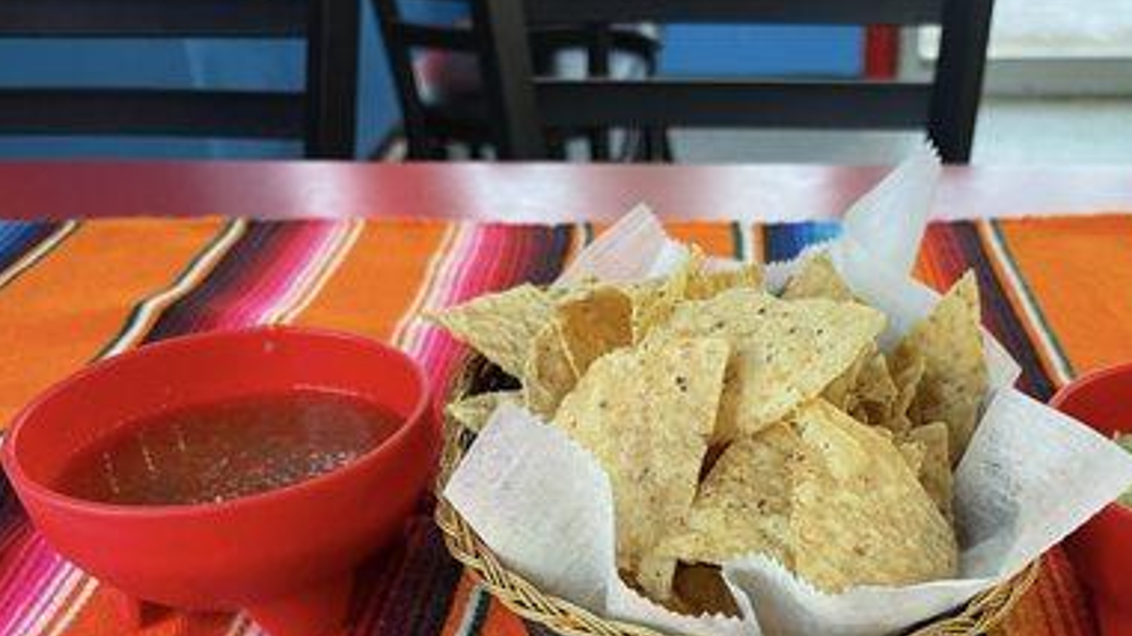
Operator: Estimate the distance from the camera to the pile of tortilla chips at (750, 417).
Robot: 59.4cm.
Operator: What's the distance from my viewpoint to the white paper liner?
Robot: 54.3cm.
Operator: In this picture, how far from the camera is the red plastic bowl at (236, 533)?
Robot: 58.3cm.
